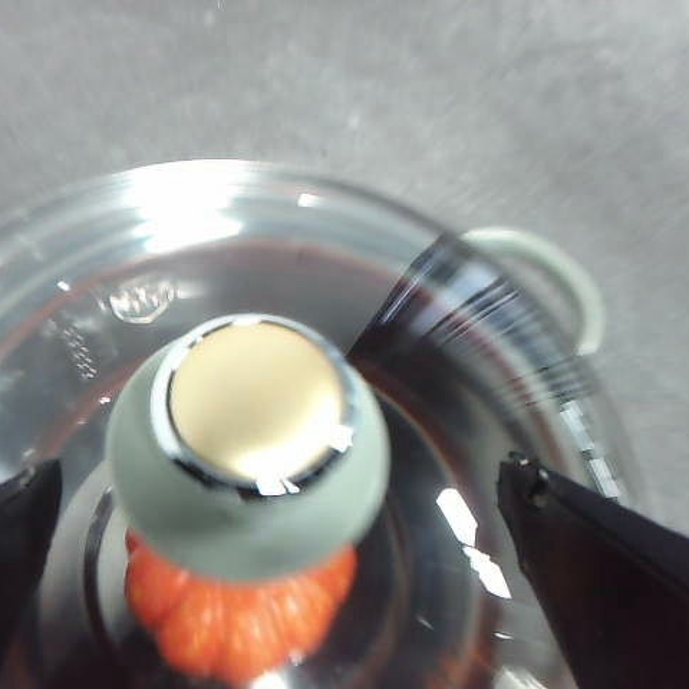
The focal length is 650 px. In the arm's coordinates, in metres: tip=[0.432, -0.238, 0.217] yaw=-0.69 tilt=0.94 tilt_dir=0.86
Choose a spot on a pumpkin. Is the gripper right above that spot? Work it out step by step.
Pumpkin: at (238, 626)
Going straight down, the gripper lands at: (280, 509)
Error right in the picture ≈ -0.011 m
Error up in the picture ≈ -0.012 m
Picture right, in the arm's axes = (cos(yaw), sin(yaw)) = (cos(-0.69), sin(-0.69)) = (0.771, -0.637)
Picture up, in the arm's axes = (-sin(yaw), cos(yaw)) = (0.637, 0.771)
Move = error right × picture right + error up × picture up = -0.011 × (0.771, -0.637) + (-0.012) × (0.637, 0.771) = (-0.016, -0.002) m
Goal = tip + move = (0.432, -0.238) + (-0.016, -0.002) = (0.416, -0.240) m
Length of the move = √((-0.016)² + (-0.002)²) = 0.016 m
Lined up (within 0.02 m)? 0.016 < 0.02, so yes
